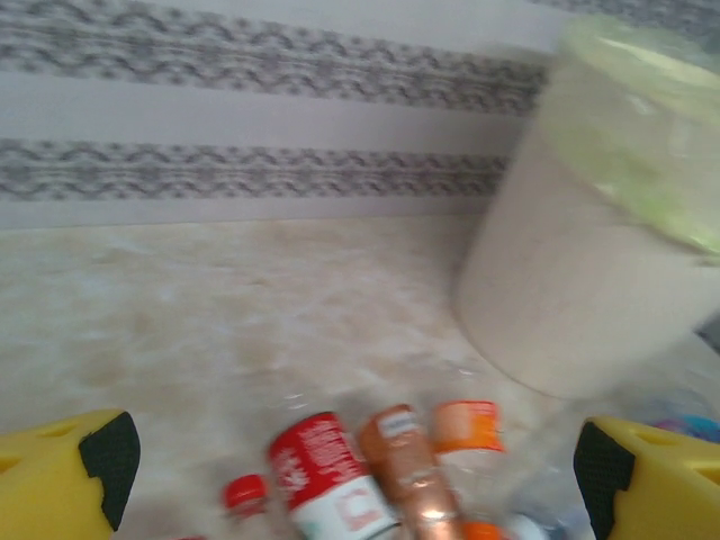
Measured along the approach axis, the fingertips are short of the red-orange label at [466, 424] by 21 centimetres.
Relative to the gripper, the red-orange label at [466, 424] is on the right.
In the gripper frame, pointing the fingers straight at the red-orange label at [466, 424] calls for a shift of 9 centimetres to the right and 20 centimetres down.
